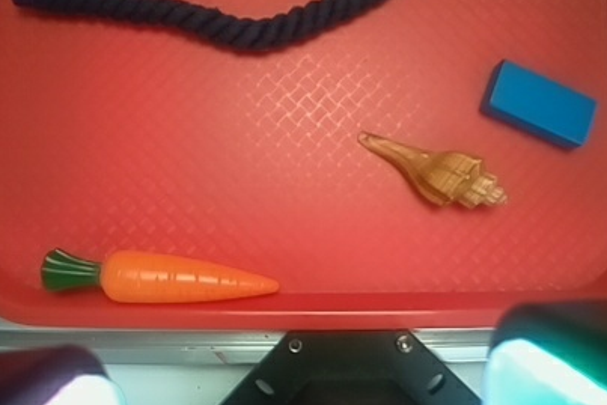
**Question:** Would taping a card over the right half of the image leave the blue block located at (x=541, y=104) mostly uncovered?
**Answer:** no

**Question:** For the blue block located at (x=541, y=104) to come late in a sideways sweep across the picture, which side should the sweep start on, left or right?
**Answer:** left

